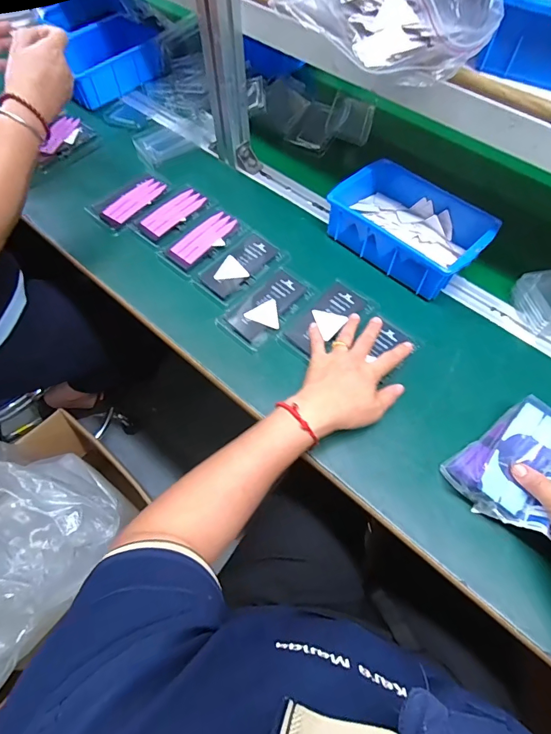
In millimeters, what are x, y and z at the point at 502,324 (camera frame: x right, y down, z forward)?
(300, -55, 539)

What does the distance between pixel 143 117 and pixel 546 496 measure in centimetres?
84.0

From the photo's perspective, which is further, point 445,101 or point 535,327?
point 535,327

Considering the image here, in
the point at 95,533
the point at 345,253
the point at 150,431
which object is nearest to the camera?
the point at 95,533

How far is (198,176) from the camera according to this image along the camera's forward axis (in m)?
0.678

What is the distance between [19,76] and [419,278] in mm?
567

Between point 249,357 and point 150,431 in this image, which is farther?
point 150,431

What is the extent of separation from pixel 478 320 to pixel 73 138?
0.710 meters

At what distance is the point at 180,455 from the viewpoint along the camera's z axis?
50.29 inches

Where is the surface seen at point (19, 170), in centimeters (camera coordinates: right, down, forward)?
(-32.4, -24.9, 51.8)

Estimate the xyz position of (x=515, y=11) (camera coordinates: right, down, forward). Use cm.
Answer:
(20.6, -30.5, 35.1)

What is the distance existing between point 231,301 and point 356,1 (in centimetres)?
35.1

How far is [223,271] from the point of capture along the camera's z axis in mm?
568

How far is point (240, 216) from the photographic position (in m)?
0.633

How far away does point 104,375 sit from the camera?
3.611 ft

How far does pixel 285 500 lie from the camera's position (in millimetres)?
532

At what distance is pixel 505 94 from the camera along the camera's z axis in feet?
1.295

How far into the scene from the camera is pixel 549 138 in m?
0.395

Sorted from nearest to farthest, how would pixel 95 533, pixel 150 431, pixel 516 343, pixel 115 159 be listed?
pixel 95 533 → pixel 516 343 → pixel 115 159 → pixel 150 431

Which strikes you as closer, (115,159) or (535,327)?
(535,327)

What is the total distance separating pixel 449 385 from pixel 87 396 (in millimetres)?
861

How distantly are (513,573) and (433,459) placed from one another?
12.6 cm

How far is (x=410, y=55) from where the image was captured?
402 mm
